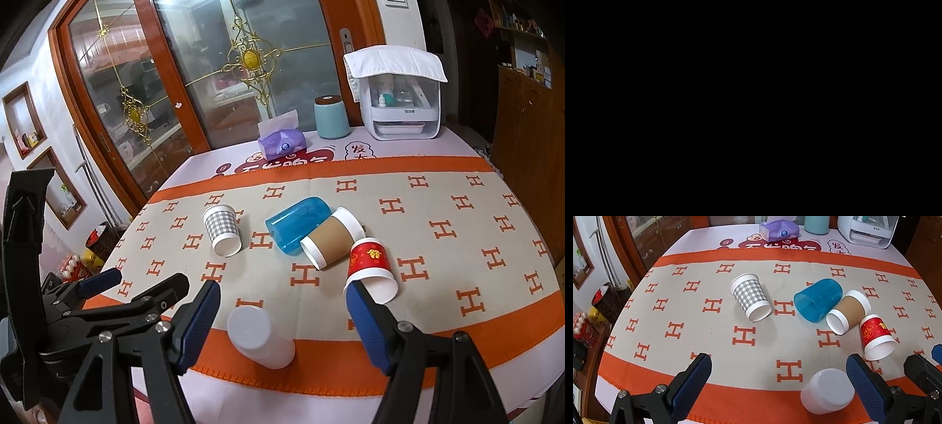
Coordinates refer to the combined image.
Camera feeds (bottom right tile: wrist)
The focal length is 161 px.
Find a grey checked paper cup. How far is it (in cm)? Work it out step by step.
Position in the image: (751, 297)
Endpoints: (739, 275), (760, 320)
Apparent size = √((760 - 739)² + (320 - 275)²) = 50 px
Actual size ≈ 10.4 cm
Depth = focal length × actual size / apparent size = 161 × 10.4 / 50 = 33.5 cm
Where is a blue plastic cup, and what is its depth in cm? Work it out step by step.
Position in the image: (818, 299)
Endpoints: (811, 284), (827, 313)
Apparent size = √((827 - 811)² + (313 - 284)²) = 33 px
Actual size ≈ 6.8 cm
Depth = focal length × actual size / apparent size = 161 × 6.8 / 33 = 33.2 cm
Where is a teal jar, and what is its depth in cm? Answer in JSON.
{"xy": [817, 218], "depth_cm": 57.4}
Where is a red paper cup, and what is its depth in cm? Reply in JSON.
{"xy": [877, 336], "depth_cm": 25.1}
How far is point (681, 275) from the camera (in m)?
0.44
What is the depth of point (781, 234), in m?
0.55
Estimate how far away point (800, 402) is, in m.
0.23
